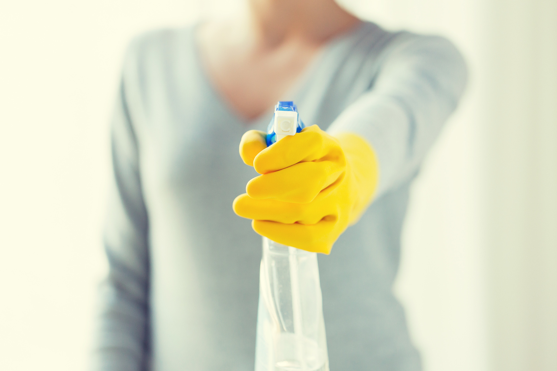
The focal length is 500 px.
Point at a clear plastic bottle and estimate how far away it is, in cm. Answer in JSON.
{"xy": [289, 312], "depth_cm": 37.9}
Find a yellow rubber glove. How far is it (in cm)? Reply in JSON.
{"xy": [306, 186], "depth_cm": 34.3}
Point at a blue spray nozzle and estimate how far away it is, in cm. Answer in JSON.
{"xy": [283, 122], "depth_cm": 32.7}
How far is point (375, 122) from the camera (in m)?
0.461
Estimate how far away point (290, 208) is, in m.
0.357
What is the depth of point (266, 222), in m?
0.363
